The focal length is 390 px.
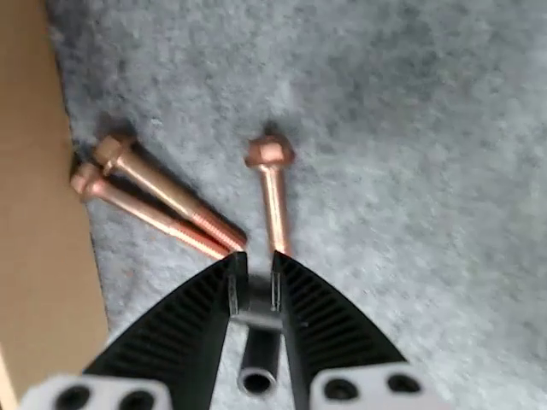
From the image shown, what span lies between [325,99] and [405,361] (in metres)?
0.099

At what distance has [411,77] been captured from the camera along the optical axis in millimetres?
141

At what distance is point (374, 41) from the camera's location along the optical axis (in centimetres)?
13.9

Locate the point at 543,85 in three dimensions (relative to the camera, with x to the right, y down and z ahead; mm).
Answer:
(98, -40, 135)

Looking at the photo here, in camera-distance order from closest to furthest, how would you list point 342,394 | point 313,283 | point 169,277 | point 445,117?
1. point 342,394
2. point 313,283
3. point 445,117
4. point 169,277

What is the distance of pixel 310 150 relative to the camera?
6.19 inches

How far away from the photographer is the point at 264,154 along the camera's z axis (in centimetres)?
14.9

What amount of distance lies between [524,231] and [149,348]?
0.147 m

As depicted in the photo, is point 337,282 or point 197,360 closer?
point 197,360

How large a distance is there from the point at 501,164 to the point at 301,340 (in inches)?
4.27

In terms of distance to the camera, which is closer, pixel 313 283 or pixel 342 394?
pixel 342 394

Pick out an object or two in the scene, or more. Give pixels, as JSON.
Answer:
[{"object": "black sleeve", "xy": [258, 363]}, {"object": "cardboard box wall", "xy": [35, 222]}]

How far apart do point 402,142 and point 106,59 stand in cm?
12.3

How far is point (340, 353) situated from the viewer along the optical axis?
0.086 meters

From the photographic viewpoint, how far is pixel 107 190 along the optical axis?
166 mm

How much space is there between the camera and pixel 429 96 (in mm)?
143

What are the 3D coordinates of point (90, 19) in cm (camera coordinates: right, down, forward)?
(-6.8, -7.2, 15.4)

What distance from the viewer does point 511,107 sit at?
0.458ft
